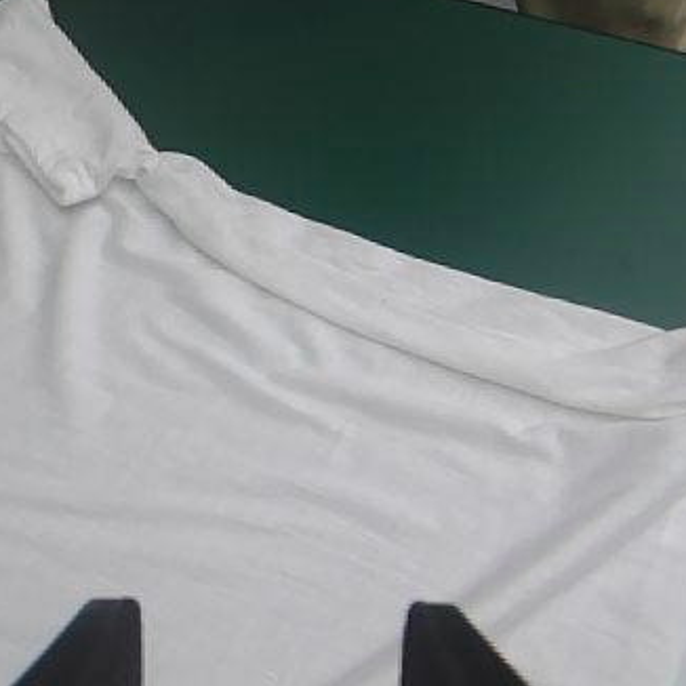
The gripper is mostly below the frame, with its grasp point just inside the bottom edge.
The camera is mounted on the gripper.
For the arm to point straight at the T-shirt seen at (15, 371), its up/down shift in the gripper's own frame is 4 inches down.
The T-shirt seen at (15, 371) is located 18 inches from the end effector's fingertips.
